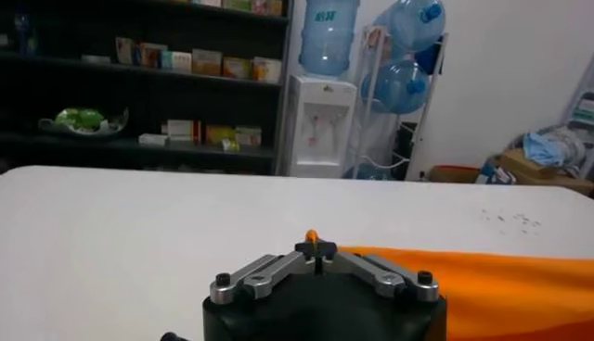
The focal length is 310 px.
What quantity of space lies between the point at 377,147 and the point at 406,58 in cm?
65.8

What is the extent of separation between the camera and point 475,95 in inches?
81.70

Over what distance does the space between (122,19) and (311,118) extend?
1.099 meters

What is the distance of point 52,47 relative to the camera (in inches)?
61.34

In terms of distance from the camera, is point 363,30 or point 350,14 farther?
point 363,30

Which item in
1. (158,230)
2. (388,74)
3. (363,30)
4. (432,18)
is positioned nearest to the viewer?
(158,230)

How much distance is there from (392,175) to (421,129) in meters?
0.407

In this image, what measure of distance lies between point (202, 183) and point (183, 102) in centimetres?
136.6

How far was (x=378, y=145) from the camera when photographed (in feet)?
6.885

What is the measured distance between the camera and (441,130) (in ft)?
7.017

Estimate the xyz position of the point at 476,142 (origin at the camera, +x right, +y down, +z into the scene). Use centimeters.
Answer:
(129.7, -22.9, 222.3)

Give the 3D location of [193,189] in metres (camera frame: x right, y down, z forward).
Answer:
(-0.183, 0.028, 0.524)

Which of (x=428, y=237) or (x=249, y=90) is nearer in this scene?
(x=428, y=237)

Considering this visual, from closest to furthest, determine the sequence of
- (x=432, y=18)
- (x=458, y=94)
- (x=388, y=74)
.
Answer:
(x=432, y=18) < (x=388, y=74) < (x=458, y=94)

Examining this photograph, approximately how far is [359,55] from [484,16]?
826mm

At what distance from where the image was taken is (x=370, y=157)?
213.2cm

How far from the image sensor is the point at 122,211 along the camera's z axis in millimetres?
438

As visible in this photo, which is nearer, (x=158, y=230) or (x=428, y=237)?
(x=158, y=230)

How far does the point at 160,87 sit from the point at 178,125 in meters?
0.242

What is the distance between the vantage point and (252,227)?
442 millimetres

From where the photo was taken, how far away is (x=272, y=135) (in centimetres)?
189.5

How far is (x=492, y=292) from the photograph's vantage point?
0.268 metres

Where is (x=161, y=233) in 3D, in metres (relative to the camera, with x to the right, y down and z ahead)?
(-0.184, 0.080, 0.405)
